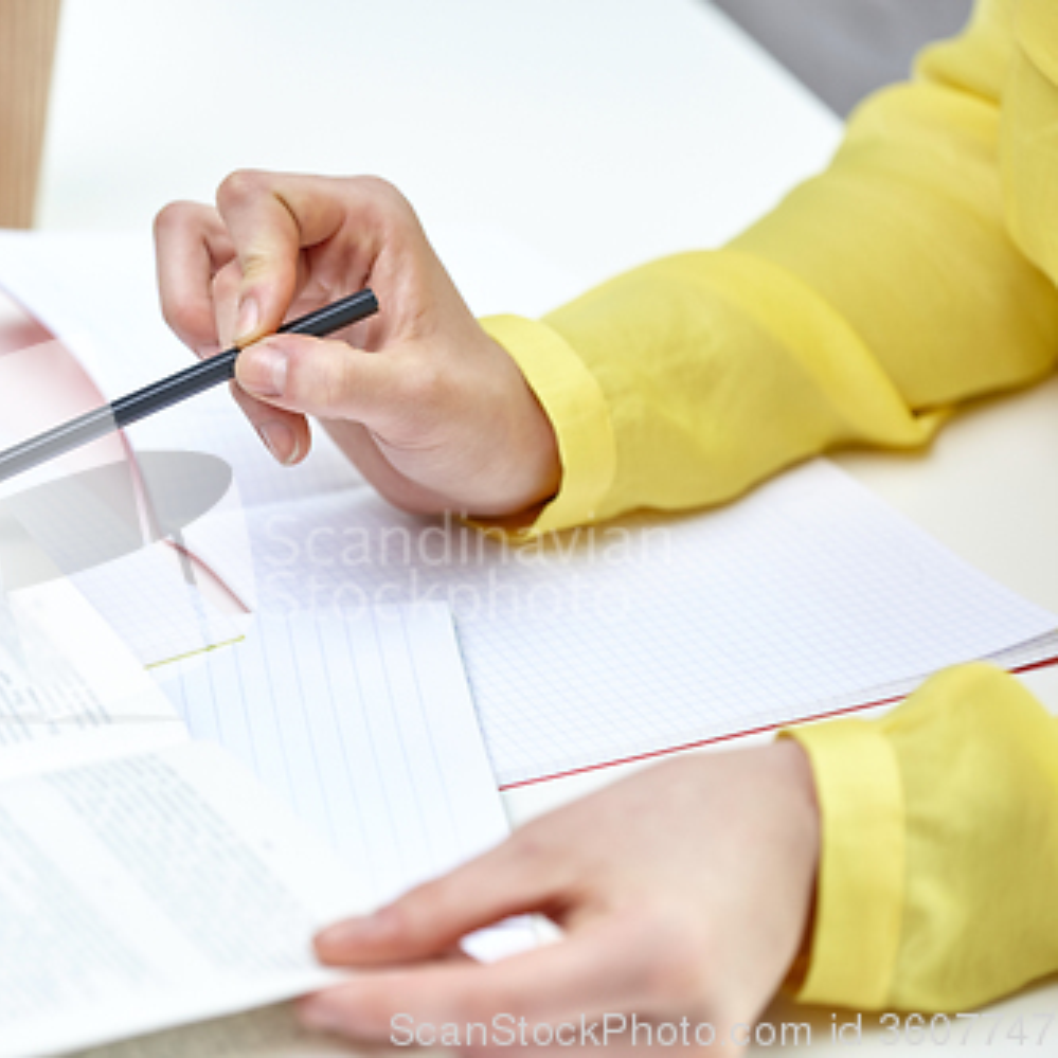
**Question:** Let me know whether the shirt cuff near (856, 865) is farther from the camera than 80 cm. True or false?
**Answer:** false

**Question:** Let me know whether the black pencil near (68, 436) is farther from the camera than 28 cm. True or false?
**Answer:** true

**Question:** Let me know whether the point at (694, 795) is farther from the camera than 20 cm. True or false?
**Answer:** true

